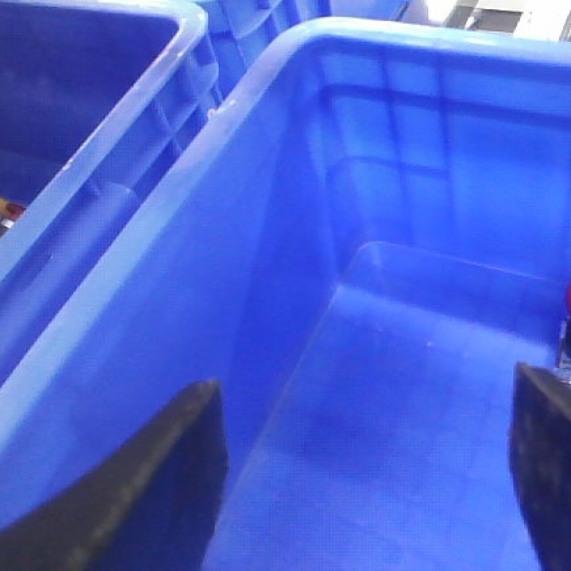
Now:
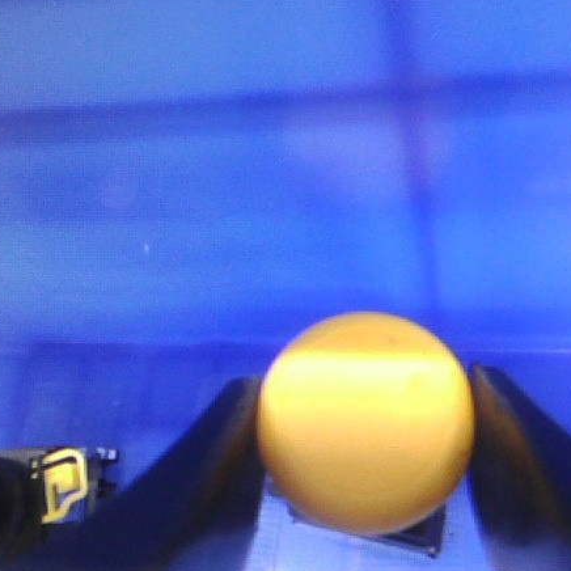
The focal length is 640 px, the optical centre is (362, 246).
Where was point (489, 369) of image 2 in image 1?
on the gripper
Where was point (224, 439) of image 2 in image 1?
on the gripper
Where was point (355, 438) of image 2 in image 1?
out of view
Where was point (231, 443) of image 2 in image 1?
on the gripper
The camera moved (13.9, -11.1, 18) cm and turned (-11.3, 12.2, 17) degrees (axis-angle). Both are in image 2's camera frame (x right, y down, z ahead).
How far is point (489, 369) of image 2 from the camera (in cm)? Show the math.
In image 1: it moves with the camera, so can't triangulate
Estimated depth ≈ 11.4 cm
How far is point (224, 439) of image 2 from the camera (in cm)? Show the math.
In image 1: it moves with the camera, so can't triangulate
Estimated depth ≈ 9.1 cm
